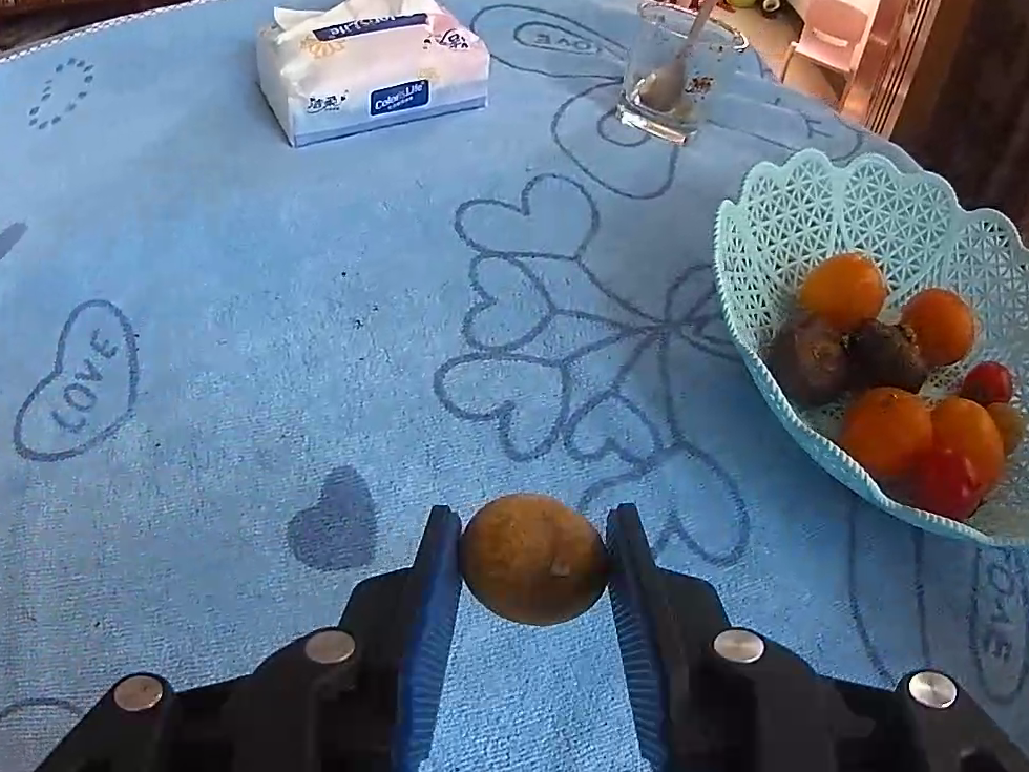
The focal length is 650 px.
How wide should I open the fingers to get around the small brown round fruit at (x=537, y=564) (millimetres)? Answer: about 28 mm
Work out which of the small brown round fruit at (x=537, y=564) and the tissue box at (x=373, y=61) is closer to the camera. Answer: the small brown round fruit
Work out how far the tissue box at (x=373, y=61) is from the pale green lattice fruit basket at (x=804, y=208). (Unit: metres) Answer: about 0.24 m
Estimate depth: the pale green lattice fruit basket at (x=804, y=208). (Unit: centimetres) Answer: about 30 cm
